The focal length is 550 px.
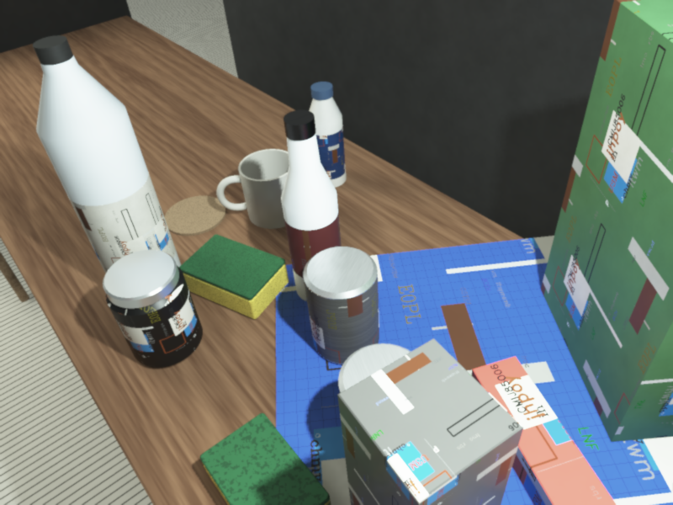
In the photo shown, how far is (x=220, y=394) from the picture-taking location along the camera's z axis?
1.909ft

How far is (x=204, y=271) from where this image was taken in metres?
0.664

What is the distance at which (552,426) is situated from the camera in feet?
1.596

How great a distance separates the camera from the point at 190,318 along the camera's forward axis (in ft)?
1.963

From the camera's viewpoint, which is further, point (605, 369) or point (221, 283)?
point (221, 283)

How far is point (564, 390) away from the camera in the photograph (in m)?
0.554

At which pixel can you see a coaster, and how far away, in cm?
(194,215), 80.8 cm

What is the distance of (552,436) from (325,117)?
49.4cm

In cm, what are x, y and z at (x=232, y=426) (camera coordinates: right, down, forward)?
(-10.4, 17.3, 55.3)

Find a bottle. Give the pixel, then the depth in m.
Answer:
[98, 158], 0.550 m

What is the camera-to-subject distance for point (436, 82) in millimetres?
1144

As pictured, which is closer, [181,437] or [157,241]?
[181,437]

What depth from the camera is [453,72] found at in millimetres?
1093

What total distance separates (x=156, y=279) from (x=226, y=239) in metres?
0.160

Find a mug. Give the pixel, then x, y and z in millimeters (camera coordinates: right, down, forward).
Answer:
(260,191), at (-101, -81, 738)

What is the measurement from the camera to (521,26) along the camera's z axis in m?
0.928

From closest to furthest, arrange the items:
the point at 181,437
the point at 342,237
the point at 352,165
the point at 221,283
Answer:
the point at 181,437, the point at 221,283, the point at 342,237, the point at 352,165

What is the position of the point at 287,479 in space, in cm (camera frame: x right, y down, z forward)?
(-4.2, 19.5, 47.7)

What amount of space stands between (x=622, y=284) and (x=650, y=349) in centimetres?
6.0

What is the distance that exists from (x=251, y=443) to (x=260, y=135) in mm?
608
